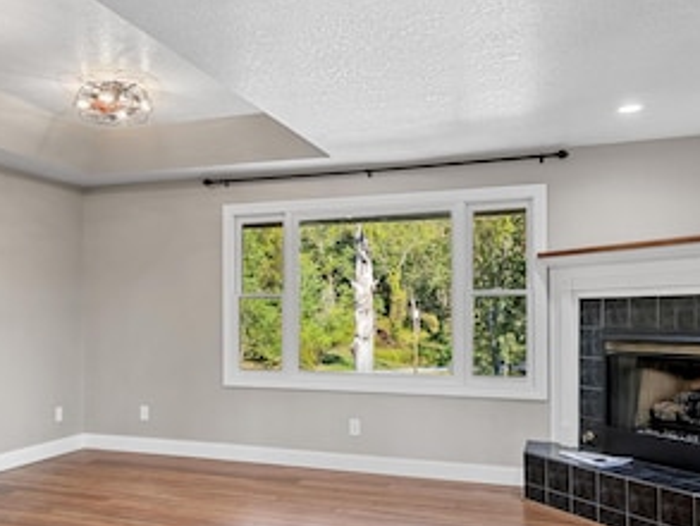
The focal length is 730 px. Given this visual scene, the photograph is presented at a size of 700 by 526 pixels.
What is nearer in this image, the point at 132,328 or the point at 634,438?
the point at 634,438

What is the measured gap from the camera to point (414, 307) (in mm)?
5808

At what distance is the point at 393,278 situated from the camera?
5.89 metres

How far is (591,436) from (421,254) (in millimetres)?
1806

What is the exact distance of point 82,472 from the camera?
5291 millimetres

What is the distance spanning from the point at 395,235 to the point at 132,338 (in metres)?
2.47

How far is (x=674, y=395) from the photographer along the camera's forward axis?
182 inches

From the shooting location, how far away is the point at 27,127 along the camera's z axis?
513 cm

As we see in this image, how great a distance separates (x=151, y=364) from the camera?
245 inches

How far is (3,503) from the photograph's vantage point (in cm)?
432

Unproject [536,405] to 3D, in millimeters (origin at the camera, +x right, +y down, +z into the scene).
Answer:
(1314, 1044, 5386)

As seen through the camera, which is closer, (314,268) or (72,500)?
(72,500)

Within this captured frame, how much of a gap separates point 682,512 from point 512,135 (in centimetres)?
249

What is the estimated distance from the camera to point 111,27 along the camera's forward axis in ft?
12.3

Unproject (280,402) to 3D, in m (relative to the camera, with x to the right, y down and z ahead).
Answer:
(-0.59, 1.16, 5.91)

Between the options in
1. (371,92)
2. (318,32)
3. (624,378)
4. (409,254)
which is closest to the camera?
(318,32)

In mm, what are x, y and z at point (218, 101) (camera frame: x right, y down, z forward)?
(-937, -1104, 5163)

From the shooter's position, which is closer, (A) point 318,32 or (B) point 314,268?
(A) point 318,32

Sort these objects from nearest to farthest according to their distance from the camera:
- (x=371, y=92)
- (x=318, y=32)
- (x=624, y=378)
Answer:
(x=318, y=32)
(x=371, y=92)
(x=624, y=378)

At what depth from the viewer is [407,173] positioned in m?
5.80

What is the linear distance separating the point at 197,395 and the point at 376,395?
1554 millimetres

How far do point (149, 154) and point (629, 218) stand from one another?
141 inches

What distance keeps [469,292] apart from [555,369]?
0.85 metres
